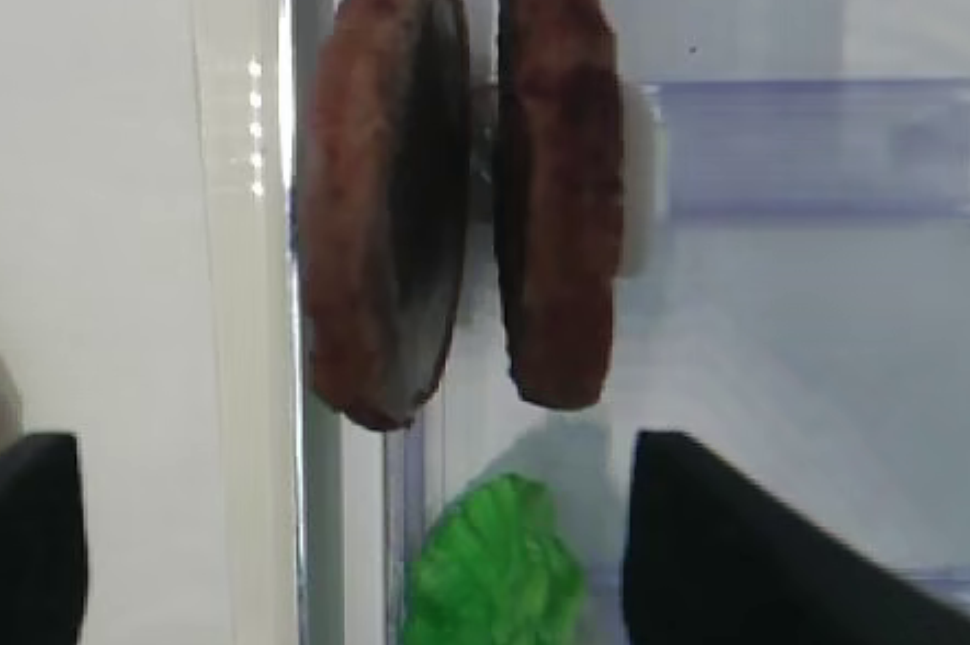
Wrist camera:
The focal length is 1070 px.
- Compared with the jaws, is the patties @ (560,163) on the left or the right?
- right
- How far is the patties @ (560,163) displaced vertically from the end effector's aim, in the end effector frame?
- up: 0.9 inches
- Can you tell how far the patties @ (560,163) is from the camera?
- 6.6 inches
